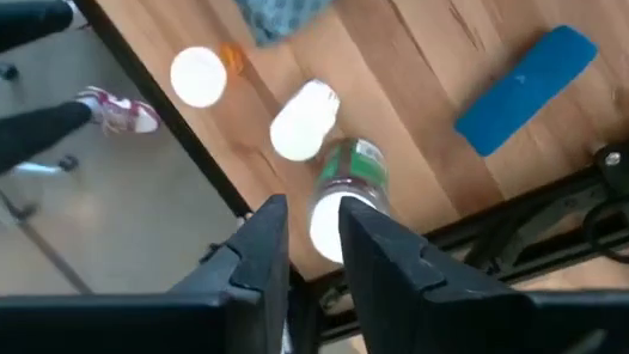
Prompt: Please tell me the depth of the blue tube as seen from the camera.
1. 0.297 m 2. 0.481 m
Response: 1

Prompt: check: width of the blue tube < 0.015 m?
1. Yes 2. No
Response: 2

